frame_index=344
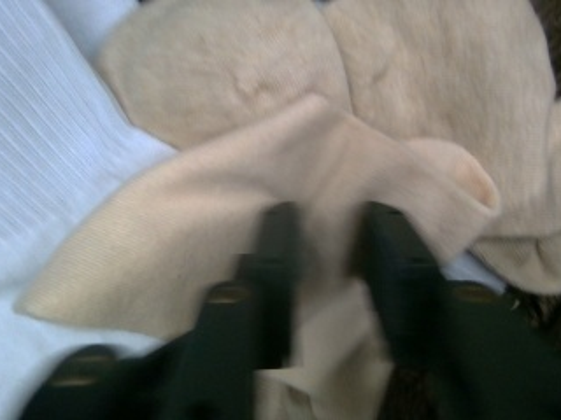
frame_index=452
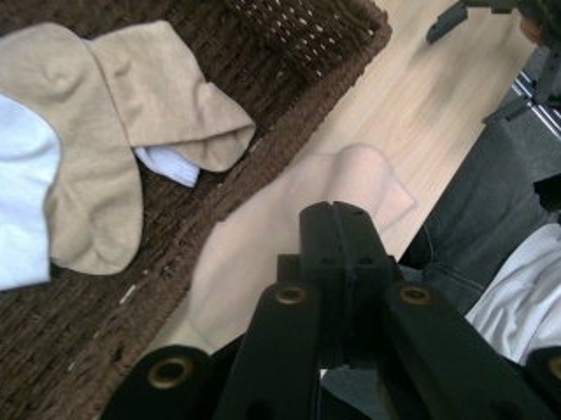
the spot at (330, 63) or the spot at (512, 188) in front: The spot at (330, 63)
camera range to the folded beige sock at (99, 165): 26.4 centimetres
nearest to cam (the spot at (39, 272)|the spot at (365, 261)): The spot at (365, 261)
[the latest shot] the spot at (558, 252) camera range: 46.0 centimetres
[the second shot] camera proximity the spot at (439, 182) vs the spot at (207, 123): The spot at (207, 123)
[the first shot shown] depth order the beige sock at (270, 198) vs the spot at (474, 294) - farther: The beige sock at (270, 198)
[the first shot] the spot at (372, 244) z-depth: 8.4 centimetres
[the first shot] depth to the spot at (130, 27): 10.7 centimetres
